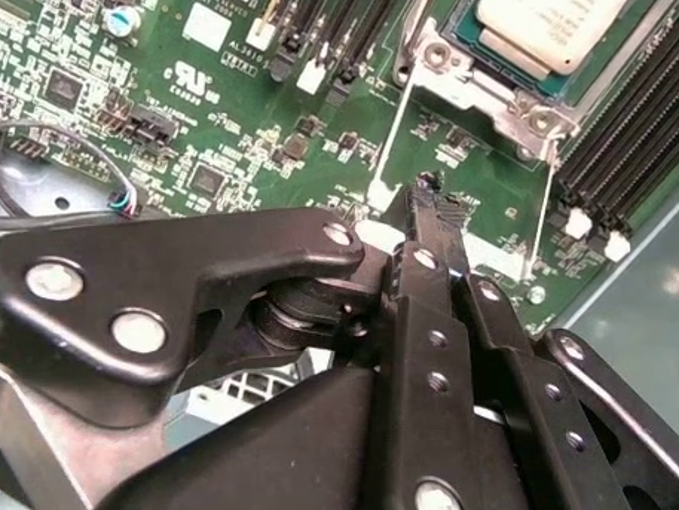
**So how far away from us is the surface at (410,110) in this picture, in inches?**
around 8.5 inches

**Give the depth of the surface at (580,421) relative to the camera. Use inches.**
around 3.5 inches

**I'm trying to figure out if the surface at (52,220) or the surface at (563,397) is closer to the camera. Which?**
the surface at (563,397)

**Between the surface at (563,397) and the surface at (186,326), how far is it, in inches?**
around 2.3 inches

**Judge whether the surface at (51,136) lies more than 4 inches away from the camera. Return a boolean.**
true

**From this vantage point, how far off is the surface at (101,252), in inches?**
around 3.2 inches

